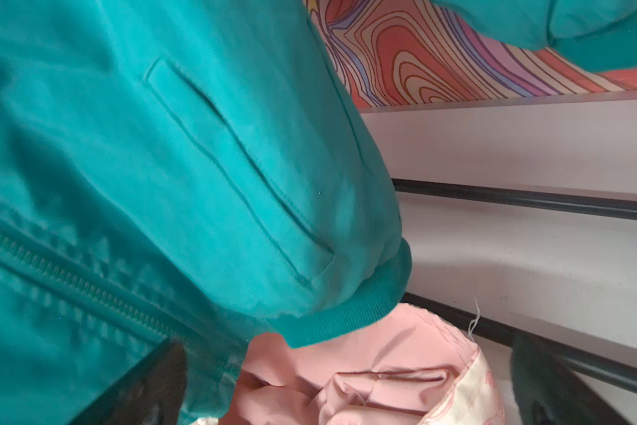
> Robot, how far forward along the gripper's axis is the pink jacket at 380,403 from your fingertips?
0.10 meters
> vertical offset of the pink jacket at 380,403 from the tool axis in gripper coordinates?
0.20 meters down
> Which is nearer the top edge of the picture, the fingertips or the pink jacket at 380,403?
The fingertips
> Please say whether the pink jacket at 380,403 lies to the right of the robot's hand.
Yep
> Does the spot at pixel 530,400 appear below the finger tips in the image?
Yep
